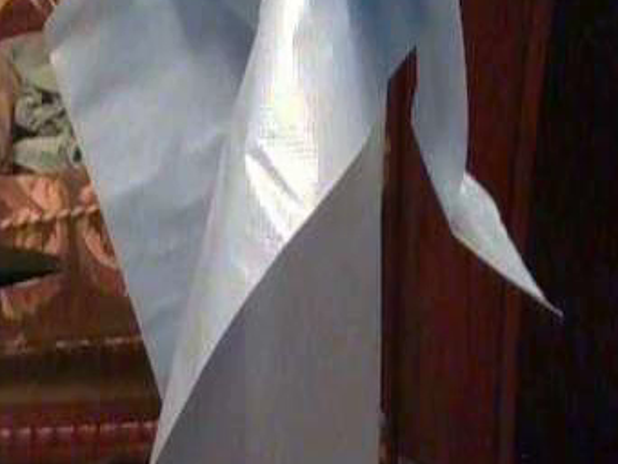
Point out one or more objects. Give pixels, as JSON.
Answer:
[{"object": "bag", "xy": [271, 197]}]

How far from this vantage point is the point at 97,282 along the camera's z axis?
91.0 centimetres

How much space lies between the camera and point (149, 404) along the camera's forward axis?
102.3 centimetres

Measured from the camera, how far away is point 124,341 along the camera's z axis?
91.9 cm

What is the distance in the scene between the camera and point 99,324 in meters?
0.91

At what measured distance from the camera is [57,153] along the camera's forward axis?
4.631 ft
